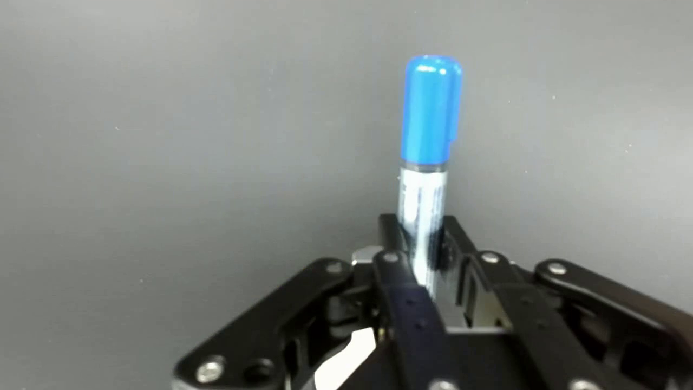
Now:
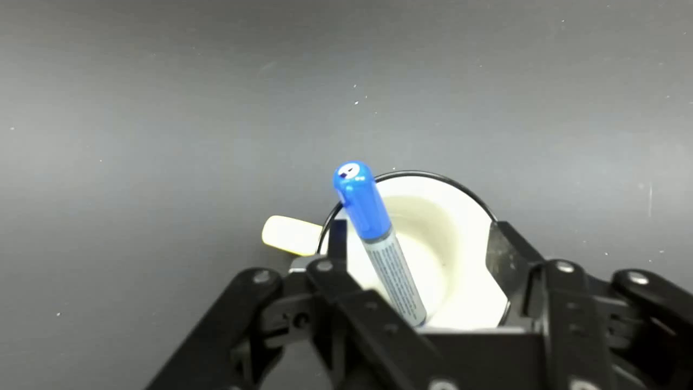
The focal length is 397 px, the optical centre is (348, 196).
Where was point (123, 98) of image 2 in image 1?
[204, 123]
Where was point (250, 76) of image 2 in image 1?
[313, 129]
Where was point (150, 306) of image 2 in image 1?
[203, 291]
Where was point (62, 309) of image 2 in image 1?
[143, 274]
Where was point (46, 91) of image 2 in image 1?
[145, 102]
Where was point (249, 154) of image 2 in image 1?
[296, 198]
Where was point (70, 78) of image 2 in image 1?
[165, 95]
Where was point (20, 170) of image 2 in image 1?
[121, 164]
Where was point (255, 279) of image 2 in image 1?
on the gripper
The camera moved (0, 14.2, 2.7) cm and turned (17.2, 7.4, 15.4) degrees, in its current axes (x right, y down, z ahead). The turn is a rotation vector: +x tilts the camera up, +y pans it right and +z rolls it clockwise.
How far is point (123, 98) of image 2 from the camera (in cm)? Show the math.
Same point in image 1: (204, 123)
Lens distortion: small
With the camera's turn undone = (204, 123) rotated by (-17.2, -7.4, -15.4) degrees = (143, 292)
Shift in y = 292 - 98 = 194 px
Pixels from centre = 292 - 196 = 96 px
Depth = (focal length · move down - pixels from centre · move ahead) / shift = (397 · 14.2 - 96 · 2.7) / 194 = (5637.4 - 259.2) / 194 = 5378.2 / 194 = 27.7 cm
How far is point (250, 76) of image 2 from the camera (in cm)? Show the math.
Same point in image 1: (313, 129)
Lens distortion: small
With the camera's turn undone = (313, 129) rotated by (-17.2, -7.4, -15.4) degrees = (260, 267)
Shift in y = 267 - 76 = 191 px
Pixels from centre = 267 - 196 = 71 px
Depth = (focal length · move down - pixels from centre · move ahead) / shift = (397 · 14.2 - 71 · 2.7) / 191 = (5637.4 - 191.7) / 191 = 5445.7 / 191 = 28.5 cm
